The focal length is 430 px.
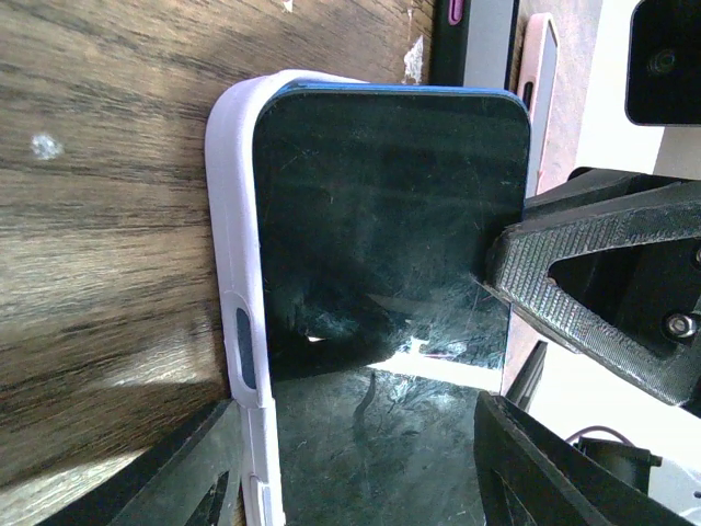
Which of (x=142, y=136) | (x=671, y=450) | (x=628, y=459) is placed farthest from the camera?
(x=671, y=450)

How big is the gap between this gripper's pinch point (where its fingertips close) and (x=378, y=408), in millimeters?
15

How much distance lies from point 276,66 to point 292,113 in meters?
0.020

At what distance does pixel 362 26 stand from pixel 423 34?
4.2cm

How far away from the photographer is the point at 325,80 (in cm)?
8.9

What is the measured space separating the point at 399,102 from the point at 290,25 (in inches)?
1.19

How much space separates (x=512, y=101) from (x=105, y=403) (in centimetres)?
10.5

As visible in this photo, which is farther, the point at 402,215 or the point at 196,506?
the point at 402,215

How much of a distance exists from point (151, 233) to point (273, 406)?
4.4 cm

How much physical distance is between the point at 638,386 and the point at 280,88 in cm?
12.7

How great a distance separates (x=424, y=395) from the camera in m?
0.116

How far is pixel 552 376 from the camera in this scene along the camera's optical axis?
771 millimetres

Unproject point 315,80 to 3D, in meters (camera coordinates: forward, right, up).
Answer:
(0.087, -0.008, 0.038)

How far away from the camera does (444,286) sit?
0.356 ft

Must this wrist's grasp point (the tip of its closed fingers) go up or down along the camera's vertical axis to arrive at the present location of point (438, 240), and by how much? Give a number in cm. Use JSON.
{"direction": "up", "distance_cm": 4.1}

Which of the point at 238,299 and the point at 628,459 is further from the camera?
the point at 628,459

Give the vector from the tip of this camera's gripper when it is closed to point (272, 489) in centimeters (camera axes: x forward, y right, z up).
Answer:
(0.3, -2.0, -1.6)

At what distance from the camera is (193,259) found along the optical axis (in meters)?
0.082

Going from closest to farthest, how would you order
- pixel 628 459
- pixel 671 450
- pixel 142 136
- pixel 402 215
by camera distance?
pixel 142 136, pixel 402 215, pixel 628 459, pixel 671 450

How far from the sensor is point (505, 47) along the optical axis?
7.89 inches

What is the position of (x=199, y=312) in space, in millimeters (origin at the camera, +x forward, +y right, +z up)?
(86, -31, -9)

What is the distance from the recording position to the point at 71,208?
2.45 inches

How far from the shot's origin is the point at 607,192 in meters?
0.136

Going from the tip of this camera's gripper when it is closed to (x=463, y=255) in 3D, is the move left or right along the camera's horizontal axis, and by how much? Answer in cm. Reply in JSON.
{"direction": "right", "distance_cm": 2.7}

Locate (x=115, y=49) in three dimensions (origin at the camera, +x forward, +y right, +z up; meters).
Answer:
(0.064, -0.036, 0.033)

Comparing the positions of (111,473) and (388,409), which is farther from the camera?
(388,409)

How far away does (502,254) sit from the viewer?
0.348 ft
